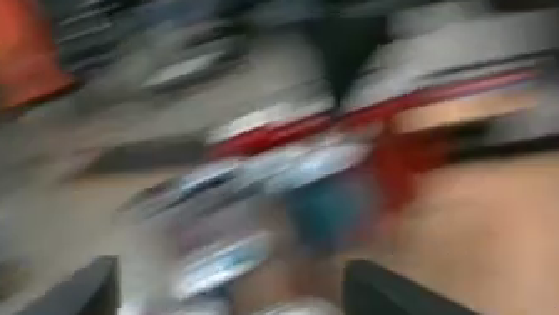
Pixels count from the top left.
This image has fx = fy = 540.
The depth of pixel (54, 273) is 2.596 m.
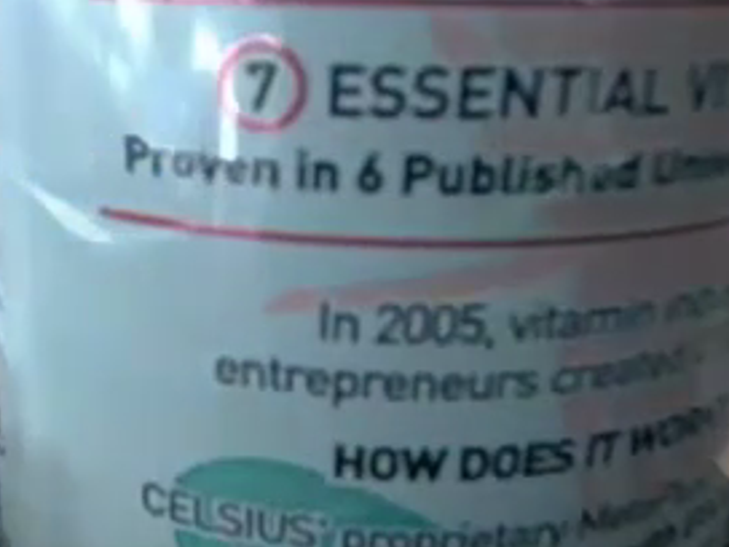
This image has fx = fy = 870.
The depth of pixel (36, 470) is 0.058 m.
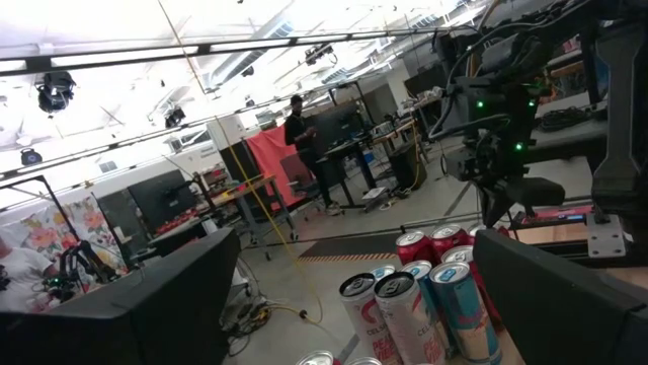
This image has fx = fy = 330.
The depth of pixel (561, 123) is 0.956 m.
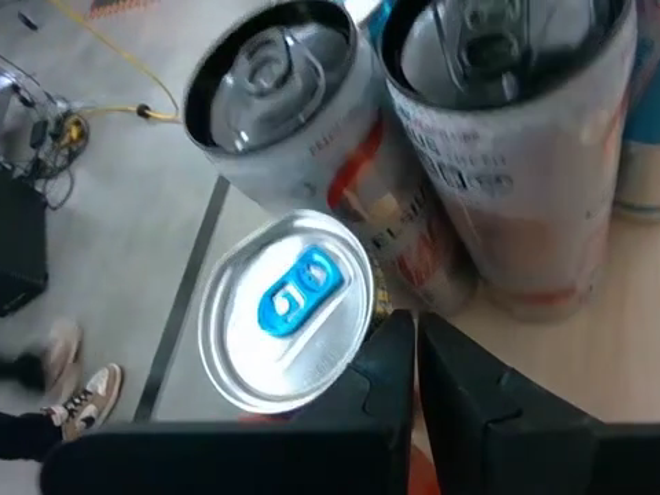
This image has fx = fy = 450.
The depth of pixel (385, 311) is 0.107 m.
